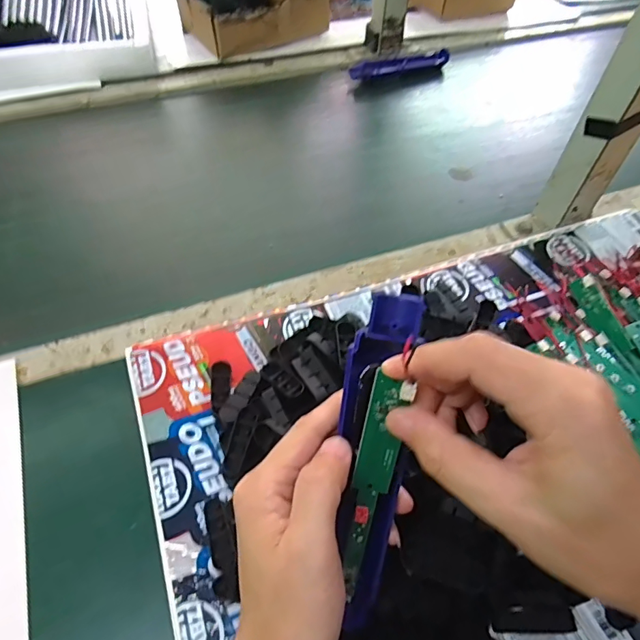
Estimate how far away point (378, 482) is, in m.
0.233
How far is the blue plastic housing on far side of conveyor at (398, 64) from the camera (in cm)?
73.9
